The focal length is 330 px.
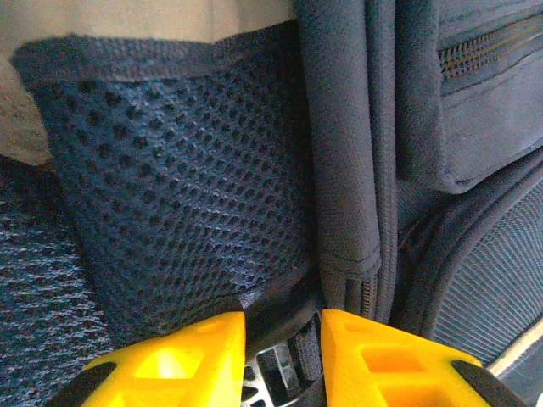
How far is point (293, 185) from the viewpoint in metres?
0.089

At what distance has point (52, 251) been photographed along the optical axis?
0.251 feet

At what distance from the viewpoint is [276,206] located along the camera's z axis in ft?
0.286

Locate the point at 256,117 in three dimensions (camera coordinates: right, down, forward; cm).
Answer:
(-0.3, -2.0, 7.7)

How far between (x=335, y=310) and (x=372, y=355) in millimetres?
18

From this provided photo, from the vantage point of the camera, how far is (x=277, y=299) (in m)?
0.095

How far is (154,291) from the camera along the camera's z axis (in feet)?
0.240

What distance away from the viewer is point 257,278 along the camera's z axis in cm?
9.0

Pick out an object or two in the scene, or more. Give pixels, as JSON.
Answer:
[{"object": "mesh pocket", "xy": [170, 186]}]

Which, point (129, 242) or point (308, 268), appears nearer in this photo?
point (129, 242)

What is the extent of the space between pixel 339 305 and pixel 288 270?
1.9 cm

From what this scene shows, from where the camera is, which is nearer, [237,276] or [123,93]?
[123,93]

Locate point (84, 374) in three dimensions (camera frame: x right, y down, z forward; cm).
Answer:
(-3.4, 3.2, 6.1)

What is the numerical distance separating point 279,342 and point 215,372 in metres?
0.036

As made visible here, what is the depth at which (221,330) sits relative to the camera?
0.078 meters

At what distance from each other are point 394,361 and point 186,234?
53mm

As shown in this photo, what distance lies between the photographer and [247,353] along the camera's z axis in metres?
0.089
